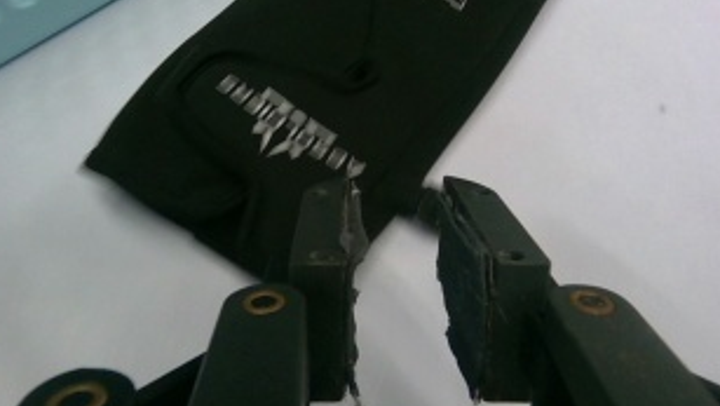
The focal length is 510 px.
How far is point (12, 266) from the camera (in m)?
0.158
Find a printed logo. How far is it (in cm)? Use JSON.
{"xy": [310, 139], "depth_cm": 15.9}
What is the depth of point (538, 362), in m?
0.075
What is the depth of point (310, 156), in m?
0.157
